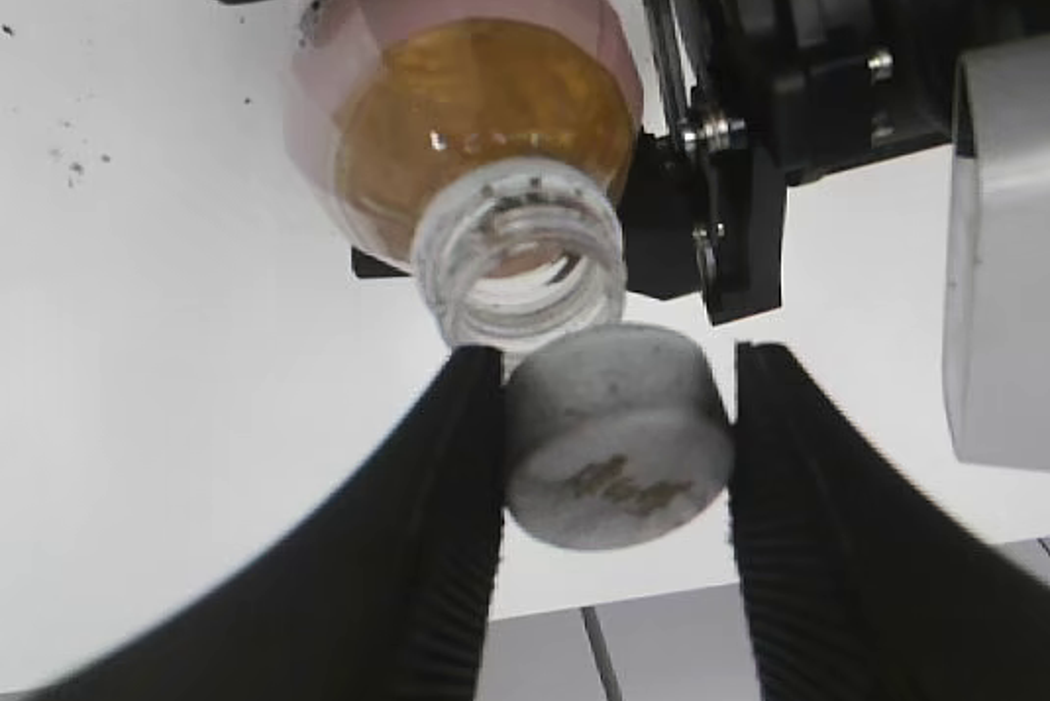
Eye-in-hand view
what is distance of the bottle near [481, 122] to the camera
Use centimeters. 13.6
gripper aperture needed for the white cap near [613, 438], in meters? 0.025
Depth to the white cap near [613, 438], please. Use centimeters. 10.5
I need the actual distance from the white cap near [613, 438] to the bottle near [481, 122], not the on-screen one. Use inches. 2.1
